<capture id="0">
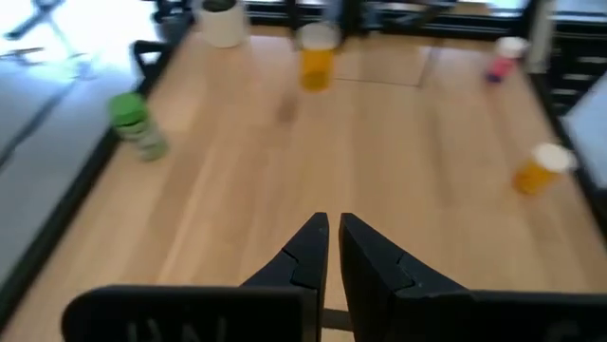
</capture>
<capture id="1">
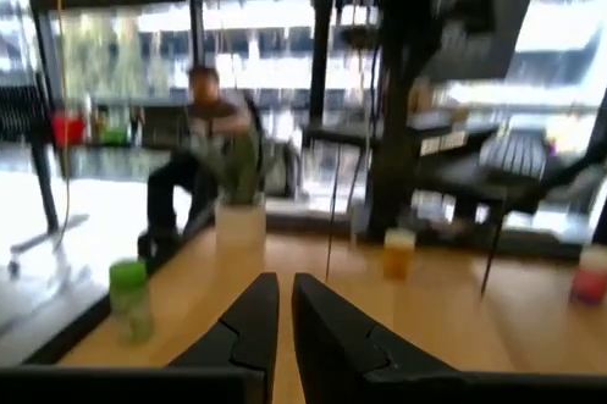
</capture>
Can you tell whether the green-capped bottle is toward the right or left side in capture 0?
Left
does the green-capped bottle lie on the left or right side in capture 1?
Left
